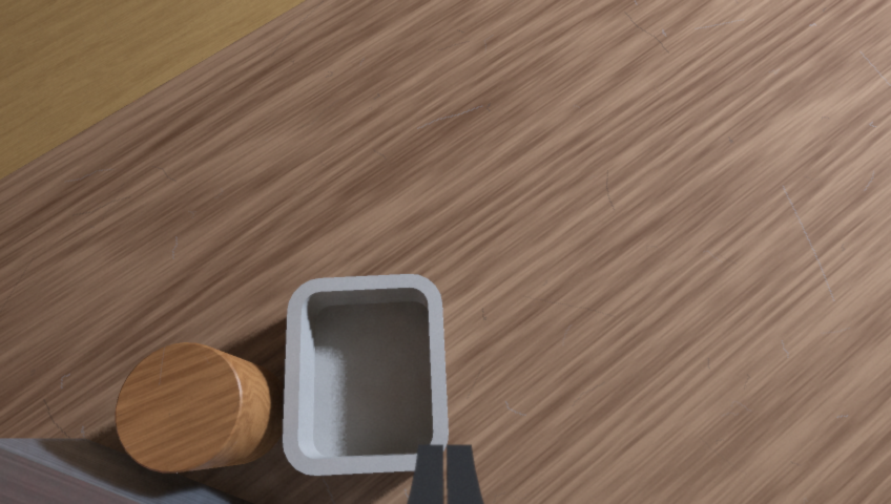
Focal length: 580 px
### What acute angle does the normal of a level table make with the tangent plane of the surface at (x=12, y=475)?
90 degrees

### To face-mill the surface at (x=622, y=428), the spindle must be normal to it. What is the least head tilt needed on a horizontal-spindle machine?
90 degrees

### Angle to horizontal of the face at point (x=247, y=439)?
90 degrees

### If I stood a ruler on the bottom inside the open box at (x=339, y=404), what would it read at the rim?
28 mm

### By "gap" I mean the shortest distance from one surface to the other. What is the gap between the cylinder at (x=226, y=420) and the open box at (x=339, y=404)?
7 mm

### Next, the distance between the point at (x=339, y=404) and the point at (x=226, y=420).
68 mm

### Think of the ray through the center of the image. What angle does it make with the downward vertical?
18 degrees

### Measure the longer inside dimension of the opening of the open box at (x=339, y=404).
70 mm

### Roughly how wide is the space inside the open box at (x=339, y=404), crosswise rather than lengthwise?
56 mm

